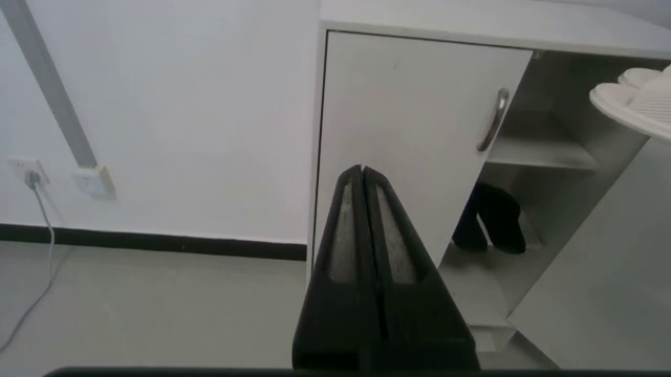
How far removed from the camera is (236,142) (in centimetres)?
49.1

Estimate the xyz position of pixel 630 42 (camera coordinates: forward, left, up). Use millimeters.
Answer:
(255, -222, 112)

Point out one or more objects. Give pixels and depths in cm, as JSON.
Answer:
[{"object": "shelf", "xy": [545, 155], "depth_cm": 36.4}]

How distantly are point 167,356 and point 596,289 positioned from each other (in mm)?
572

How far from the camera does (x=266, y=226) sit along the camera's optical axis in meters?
0.601

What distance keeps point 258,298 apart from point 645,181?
533 mm

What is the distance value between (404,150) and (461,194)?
83mm

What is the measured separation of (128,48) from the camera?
408 millimetres

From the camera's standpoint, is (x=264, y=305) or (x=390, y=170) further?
(x=264, y=305)

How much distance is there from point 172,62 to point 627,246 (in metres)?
0.541

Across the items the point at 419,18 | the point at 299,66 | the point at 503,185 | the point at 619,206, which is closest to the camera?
the point at 419,18

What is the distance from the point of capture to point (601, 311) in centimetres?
38.1

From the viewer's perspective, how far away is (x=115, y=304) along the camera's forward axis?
56.1 cm

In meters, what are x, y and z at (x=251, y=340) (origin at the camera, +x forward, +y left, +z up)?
(0.534, 0.131, -0.233)

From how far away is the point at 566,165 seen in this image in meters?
0.357

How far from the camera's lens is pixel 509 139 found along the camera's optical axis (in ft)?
1.255

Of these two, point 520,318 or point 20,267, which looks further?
point 20,267

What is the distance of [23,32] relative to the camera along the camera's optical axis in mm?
389
